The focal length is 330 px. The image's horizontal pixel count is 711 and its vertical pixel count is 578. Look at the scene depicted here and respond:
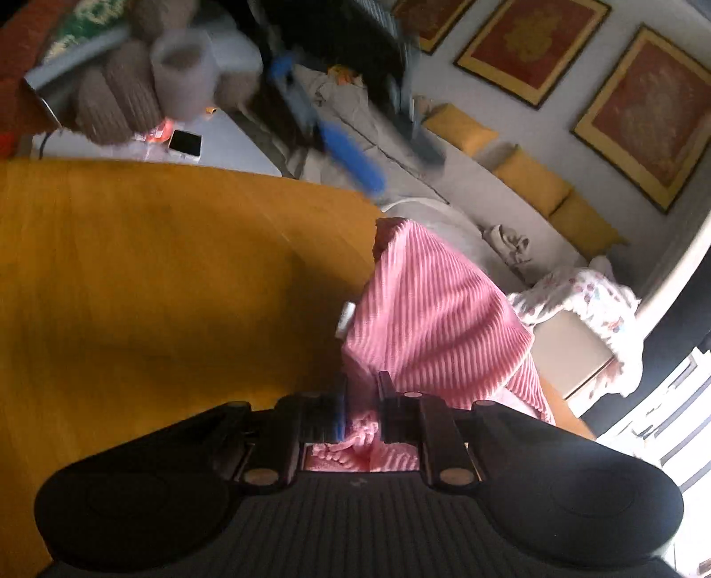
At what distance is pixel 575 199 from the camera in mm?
1356

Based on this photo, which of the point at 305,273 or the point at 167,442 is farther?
the point at 305,273

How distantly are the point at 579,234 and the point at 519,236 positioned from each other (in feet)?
1.23

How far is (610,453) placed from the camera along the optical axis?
53mm

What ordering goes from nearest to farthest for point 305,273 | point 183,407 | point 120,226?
point 183,407 → point 120,226 → point 305,273

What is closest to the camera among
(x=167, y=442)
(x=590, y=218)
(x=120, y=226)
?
(x=167, y=442)

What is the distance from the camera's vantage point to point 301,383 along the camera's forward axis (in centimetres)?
18.4

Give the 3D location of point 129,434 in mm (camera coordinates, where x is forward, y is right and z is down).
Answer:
(104, -95, 54)

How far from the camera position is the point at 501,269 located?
3.698 ft

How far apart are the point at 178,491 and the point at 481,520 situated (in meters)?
0.06

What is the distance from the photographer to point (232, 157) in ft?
2.21

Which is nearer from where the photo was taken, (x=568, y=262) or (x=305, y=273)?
(x=305, y=273)

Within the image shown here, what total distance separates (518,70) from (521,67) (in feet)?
0.09

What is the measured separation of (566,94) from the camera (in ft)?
4.36

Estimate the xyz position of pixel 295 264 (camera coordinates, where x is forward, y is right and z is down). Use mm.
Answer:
(272, -53, -32)

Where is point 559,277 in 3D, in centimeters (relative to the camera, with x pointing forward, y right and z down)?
(81.6, 56.6, -7.0)

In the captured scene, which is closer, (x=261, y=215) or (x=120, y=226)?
(x=120, y=226)

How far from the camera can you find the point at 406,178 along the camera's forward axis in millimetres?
1405

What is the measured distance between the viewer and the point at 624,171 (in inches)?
47.09

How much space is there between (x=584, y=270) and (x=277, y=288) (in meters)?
0.91

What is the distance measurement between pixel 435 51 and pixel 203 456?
8.411ft

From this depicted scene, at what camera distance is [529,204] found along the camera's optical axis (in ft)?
4.80

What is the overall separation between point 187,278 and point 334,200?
0.29 m
